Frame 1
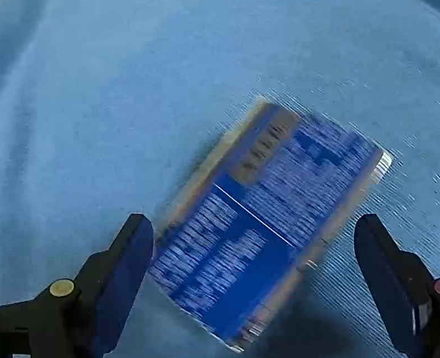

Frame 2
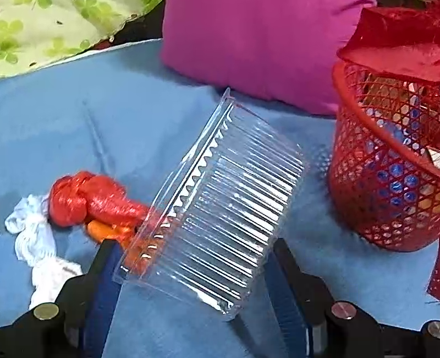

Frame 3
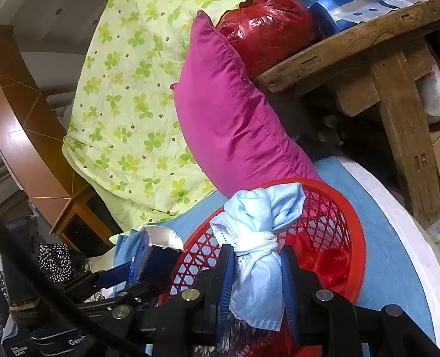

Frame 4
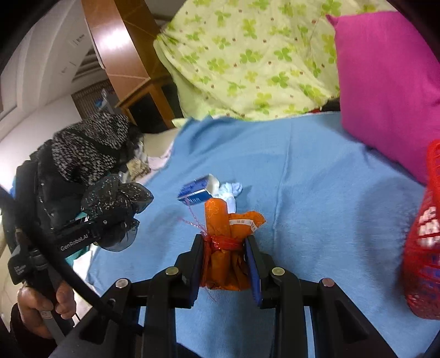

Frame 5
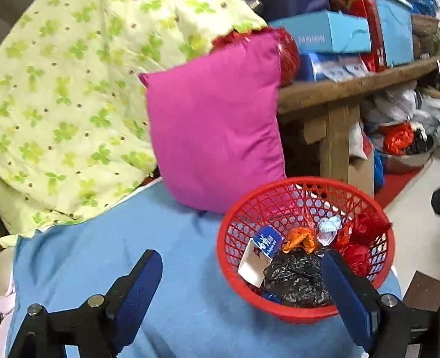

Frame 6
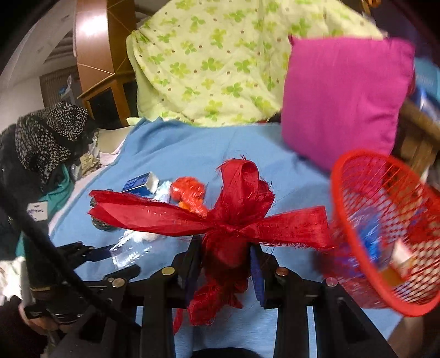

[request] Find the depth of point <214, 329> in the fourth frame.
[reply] roughly 17.1 centimeters
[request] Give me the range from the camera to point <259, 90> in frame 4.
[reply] roughly 75.0 centimeters
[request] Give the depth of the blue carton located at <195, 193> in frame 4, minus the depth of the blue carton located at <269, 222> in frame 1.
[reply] 25.1 centimeters
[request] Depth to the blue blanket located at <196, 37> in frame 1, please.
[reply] roughly 21.3 centimeters
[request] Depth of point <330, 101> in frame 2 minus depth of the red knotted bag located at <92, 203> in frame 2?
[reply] roughly 18.9 centimeters
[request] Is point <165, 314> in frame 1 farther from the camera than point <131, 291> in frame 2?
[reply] no
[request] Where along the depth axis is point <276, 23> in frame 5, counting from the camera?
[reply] roughly 58.3 centimeters
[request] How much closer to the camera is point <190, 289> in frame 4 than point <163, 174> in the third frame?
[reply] 110.8 centimeters
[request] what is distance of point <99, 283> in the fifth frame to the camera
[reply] roughly 48.0 centimeters
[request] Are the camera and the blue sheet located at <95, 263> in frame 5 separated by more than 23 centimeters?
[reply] yes
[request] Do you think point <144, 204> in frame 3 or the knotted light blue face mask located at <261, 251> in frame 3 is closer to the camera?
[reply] the knotted light blue face mask located at <261, 251> in frame 3
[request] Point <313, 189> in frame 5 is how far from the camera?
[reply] roughly 37.8 centimeters
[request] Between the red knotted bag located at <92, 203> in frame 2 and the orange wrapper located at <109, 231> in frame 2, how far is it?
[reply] roughly 3.0 centimeters
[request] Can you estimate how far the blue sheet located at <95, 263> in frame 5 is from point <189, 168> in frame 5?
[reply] roughly 37.9 centimeters
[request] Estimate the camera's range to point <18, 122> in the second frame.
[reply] roughly 47.5 centimeters
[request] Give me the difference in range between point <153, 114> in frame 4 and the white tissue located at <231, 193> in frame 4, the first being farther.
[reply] roughly 67.8 centimeters
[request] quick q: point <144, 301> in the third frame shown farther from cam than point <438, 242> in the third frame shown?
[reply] no
